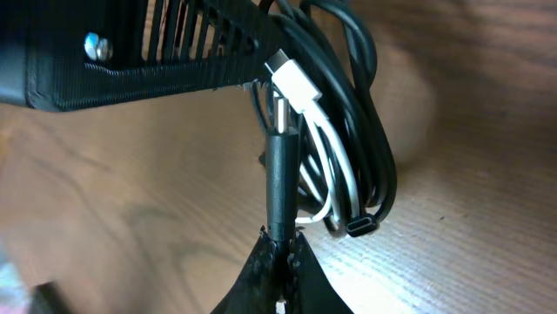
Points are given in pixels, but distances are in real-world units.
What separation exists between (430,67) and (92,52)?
0.19 metres

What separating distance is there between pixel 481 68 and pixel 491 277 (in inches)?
4.74

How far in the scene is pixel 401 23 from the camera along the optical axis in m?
0.20

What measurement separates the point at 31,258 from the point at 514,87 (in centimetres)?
66.5

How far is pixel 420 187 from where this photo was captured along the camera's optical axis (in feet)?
0.58

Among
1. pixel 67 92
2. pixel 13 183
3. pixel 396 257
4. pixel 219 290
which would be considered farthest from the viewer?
pixel 13 183

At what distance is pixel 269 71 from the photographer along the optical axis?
10.3 centimetres

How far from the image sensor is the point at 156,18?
0.09 m

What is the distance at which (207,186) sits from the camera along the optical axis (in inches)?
10.84

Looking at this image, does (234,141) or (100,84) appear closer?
(100,84)

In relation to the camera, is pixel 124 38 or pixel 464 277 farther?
pixel 464 277

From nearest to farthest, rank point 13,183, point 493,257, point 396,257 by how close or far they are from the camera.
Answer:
point 493,257 < point 396,257 < point 13,183

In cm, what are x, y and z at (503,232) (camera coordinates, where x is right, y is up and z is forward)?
(12.5, -4.2, 15.3)

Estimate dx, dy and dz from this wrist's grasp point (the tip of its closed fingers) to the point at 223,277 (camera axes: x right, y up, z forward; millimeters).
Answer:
(-47, -74, 157)

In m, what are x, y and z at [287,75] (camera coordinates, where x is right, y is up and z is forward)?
(0.004, 0.028, 0.099)

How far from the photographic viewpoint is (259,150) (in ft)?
0.81

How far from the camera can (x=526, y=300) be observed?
0.14 m

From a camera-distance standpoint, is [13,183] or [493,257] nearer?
[493,257]

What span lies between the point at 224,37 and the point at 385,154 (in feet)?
0.25

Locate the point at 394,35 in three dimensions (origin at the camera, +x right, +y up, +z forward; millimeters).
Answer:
(84, 85, 198)

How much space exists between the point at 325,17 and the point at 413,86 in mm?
94

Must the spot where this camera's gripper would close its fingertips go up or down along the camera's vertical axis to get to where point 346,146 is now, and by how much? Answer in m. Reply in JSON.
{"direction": "up", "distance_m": 0.038}

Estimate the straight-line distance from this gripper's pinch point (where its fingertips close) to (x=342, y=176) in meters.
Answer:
0.04

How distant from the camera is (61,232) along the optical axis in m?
0.43

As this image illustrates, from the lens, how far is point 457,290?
16.1 cm

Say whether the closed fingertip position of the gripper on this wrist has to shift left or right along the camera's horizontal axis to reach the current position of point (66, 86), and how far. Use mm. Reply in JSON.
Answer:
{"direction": "left", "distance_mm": 57}

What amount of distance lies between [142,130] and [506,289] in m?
0.36
